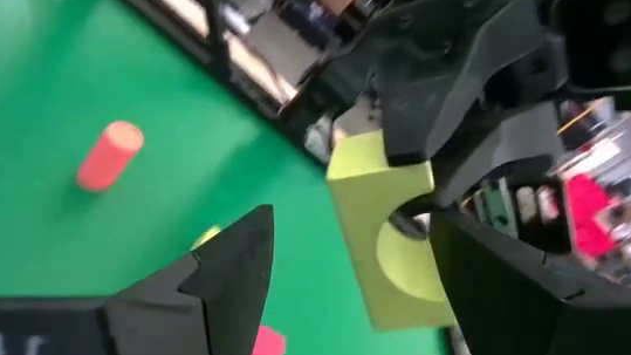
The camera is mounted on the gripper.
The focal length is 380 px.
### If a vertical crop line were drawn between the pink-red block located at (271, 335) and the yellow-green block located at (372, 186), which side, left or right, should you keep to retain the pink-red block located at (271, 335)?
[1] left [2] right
[1]

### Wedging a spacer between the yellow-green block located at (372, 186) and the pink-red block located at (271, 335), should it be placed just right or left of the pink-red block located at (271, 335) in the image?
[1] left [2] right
[2]

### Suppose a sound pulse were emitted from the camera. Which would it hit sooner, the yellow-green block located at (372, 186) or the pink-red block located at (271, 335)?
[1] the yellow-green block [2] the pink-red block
[1]

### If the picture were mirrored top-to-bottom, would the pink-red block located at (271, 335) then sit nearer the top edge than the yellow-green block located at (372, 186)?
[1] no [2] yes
[2]

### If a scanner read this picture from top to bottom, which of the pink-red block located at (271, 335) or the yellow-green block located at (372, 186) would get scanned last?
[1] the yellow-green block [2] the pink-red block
[2]

